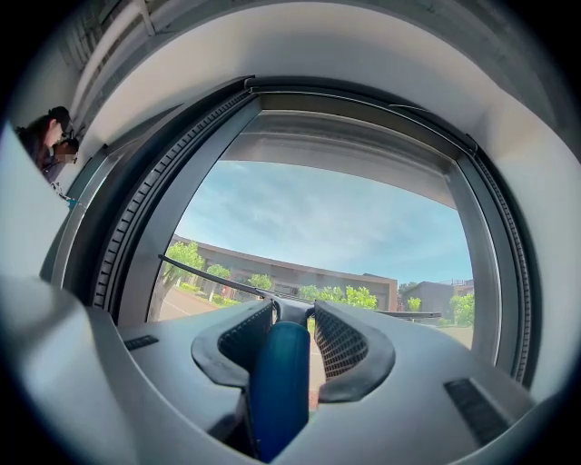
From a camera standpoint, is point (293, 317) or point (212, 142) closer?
point (293, 317)

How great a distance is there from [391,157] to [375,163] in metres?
0.072

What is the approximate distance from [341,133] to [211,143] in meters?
0.392

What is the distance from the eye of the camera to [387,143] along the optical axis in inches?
14.45

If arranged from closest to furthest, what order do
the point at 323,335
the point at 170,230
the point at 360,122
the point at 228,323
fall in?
the point at 228,323 → the point at 323,335 → the point at 170,230 → the point at 360,122

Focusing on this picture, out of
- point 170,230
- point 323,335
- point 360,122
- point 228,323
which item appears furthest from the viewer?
point 360,122

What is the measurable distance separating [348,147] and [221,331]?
52.8 cm

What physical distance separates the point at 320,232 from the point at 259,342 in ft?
0.994

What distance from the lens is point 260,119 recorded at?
37.3cm

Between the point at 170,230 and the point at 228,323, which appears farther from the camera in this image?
the point at 170,230

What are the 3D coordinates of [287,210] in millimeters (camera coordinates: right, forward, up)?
(-17, 376, 63)

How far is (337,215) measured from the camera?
1.212 ft

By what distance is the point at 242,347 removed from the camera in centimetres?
6.4

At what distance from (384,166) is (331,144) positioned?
7.73 inches

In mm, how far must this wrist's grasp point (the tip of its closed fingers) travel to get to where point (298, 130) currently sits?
483

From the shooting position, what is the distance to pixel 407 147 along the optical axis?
1.166 ft

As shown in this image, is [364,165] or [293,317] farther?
[364,165]

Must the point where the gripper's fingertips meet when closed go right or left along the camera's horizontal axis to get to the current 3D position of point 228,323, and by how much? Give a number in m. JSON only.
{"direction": "left", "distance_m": 0.027}

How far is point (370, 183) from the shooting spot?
1.266ft

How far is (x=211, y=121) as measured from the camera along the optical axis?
0.211 meters

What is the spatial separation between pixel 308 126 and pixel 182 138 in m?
0.371

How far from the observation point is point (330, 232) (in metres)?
0.356

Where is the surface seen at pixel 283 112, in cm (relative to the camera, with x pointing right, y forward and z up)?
(-3.2, 36.3, 39.5)

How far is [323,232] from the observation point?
35.8 centimetres

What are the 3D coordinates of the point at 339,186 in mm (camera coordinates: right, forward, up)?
(139, 389, 139)

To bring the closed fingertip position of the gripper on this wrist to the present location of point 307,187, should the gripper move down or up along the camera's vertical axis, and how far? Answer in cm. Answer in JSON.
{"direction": "up", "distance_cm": 18.7}

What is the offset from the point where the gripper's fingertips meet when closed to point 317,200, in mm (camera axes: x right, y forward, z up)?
(75, 276, 147)
